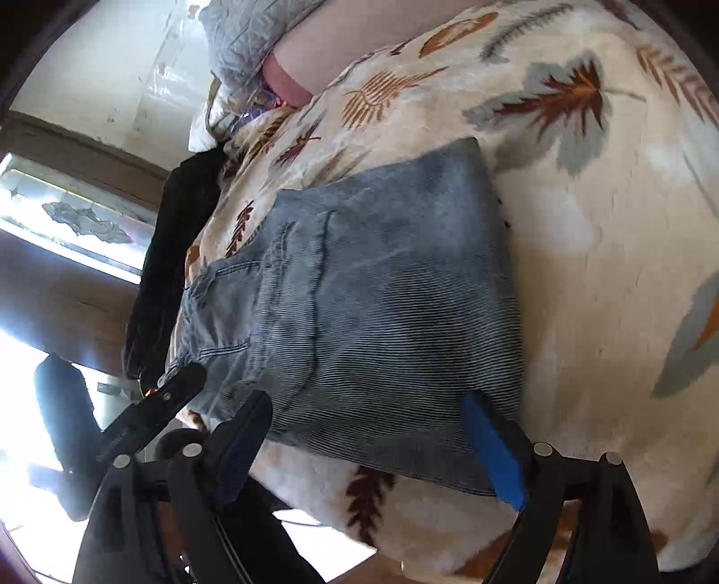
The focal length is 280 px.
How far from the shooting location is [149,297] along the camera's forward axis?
53.2 centimetres

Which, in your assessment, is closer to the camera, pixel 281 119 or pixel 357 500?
pixel 357 500

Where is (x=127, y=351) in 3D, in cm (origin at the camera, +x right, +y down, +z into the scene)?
(-59.8, 8.7, 50.2)

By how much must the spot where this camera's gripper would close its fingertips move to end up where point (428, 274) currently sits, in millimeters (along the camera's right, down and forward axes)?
(30, -57, 2)

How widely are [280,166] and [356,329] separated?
37.2 centimetres

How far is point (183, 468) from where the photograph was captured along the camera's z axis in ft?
0.185

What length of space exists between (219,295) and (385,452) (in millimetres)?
257

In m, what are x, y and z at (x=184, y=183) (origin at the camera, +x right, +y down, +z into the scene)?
(-0.500, -0.372, 0.585)

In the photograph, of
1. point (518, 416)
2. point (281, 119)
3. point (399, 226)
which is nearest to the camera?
point (518, 416)

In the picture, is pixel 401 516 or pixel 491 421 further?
pixel 401 516

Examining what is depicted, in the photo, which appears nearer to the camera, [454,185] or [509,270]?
[509,270]

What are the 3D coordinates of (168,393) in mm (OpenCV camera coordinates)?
(-134, 53, 150)

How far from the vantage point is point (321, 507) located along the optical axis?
0.158 m

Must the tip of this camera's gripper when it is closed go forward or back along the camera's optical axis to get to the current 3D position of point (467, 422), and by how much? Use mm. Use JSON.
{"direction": "back", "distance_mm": 34}

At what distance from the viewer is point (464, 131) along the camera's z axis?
16.2 centimetres

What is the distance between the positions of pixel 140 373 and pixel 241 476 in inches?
26.11

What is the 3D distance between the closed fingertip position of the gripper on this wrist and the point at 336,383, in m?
0.025

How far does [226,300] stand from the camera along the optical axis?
276mm

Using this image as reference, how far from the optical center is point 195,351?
289 mm

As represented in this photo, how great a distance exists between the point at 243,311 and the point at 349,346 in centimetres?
15.9

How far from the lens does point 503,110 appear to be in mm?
142

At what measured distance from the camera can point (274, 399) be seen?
0.173 meters

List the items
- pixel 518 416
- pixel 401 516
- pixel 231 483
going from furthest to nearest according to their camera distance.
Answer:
1. pixel 401 516
2. pixel 518 416
3. pixel 231 483

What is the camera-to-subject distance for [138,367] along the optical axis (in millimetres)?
502

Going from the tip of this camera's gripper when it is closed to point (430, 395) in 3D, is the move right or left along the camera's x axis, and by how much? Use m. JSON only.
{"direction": "right", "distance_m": 0.028}

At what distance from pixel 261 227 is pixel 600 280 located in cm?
33.5

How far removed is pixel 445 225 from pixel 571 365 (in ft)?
0.300
